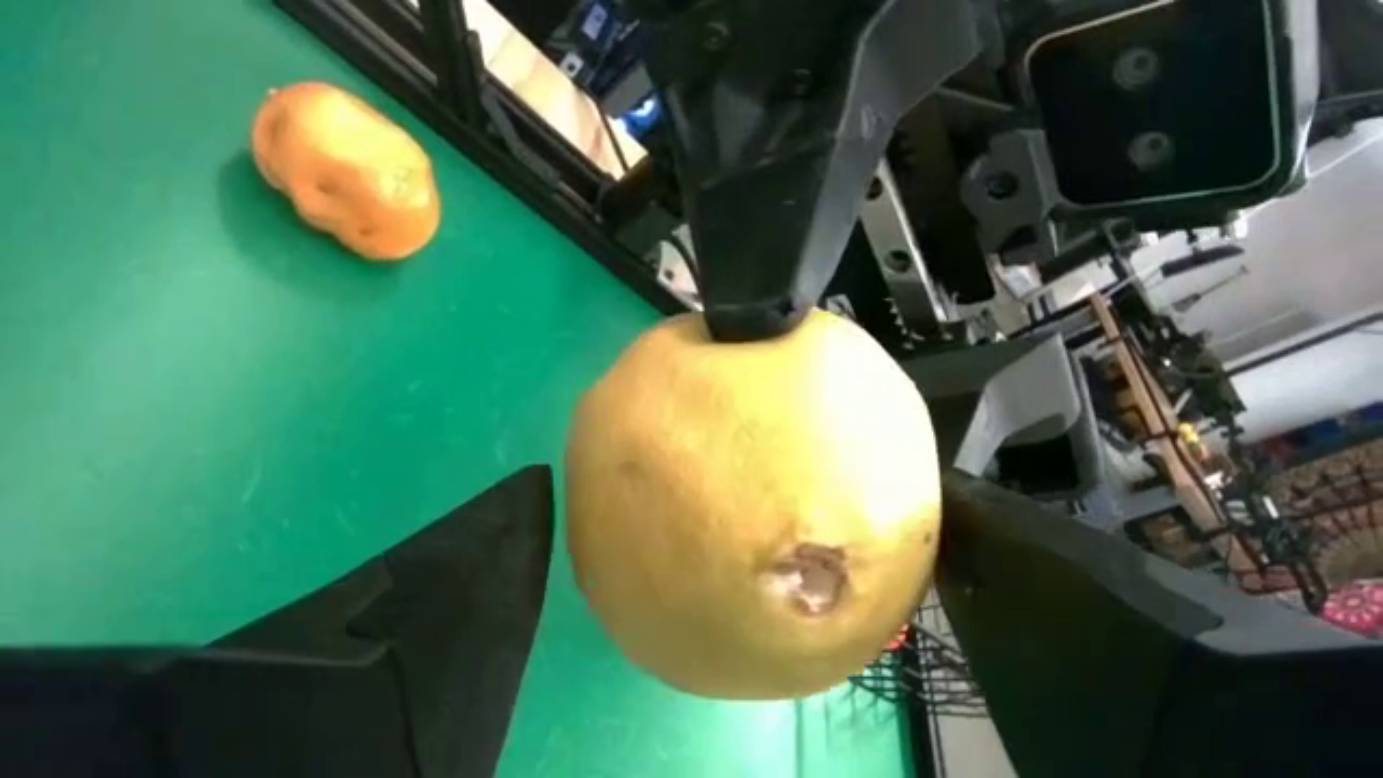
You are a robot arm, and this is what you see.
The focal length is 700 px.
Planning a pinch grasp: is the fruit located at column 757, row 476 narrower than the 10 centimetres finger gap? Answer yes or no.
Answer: Yes
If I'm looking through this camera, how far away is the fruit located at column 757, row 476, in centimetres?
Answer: 8.1 centimetres
